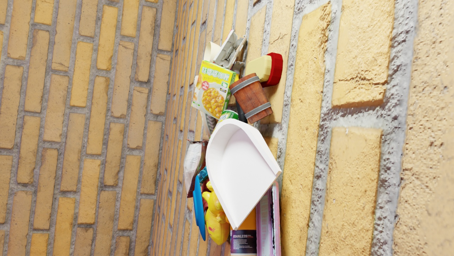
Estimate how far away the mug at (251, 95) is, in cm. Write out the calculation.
Endpoints: (241, 77), (261, 119)
Real size ≈ 12.1 cm
Apparent size = √((261 − 241)² + (119 − 77)²) = 47 px
Focal length ≈ 330 px
Depth = focal length × real size / apparent size = 330 × 12.1 / 47 = 85.0 cm
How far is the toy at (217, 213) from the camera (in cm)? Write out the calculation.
Endpoints: (203, 192), (224, 242)
Real size ≈ 17.3 cm
Apparent size = √((224 − 203)² + (242 − 192)²) = 54 px
Depth = focal length × real size / apparent size = 330 × 17.3 / 54 = 105.7 cm
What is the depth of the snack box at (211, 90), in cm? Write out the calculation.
Endpoints: (219, 65), (205, 113)
Real size ≈ 16.8 cm
Apparent size = √((219 − 205)² + (113 − 65)²) = 50 px
Depth = focal length × real size / apparent size = 330 × 16.8 / 50 = 110.9 cm
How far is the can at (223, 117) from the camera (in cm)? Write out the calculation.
Endpoints: (213, 130), (238, 117)
Real size ≈ 9.1 cm
Apparent size = √((238 − 213)² + (130 − 117)²) = 28 px
Depth = focal length × real size / apparent size = 330 × 9.1 / 28 = 107.2 cm
